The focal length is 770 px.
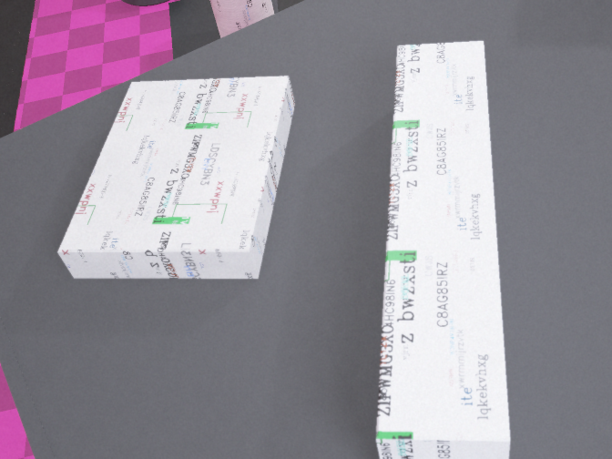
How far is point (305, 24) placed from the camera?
46.2cm

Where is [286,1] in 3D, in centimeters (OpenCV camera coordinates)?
(-2.6, -31.0, 105.3)

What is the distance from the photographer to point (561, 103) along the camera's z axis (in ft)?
1.25

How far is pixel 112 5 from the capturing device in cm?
111.6

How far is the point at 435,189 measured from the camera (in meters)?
0.31

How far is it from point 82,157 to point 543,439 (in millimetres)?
271

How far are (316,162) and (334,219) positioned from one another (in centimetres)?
4.0

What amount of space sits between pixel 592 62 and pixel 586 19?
0.04m

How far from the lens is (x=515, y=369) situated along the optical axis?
290mm

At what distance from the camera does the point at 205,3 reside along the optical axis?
1081 mm

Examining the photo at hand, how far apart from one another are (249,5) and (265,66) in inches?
17.14

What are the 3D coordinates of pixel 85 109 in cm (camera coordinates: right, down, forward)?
(-12.3, -6.7, 44.0)

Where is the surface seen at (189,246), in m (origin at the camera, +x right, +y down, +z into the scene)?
(-0.049, 0.007, 0.331)

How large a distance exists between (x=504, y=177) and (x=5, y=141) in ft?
0.88

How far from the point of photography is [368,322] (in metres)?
0.31

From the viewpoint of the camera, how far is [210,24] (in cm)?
104.4

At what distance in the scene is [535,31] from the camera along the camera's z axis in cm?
42.3
